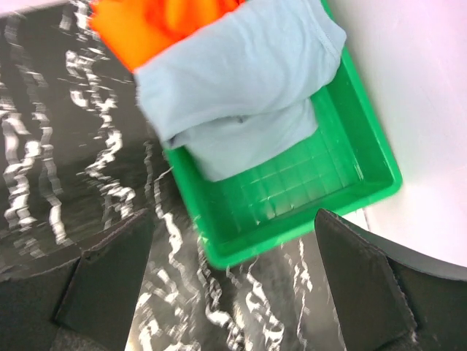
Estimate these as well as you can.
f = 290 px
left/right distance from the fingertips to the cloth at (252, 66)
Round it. 2 cm to the right
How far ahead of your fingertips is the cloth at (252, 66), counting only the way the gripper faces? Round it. 20 cm
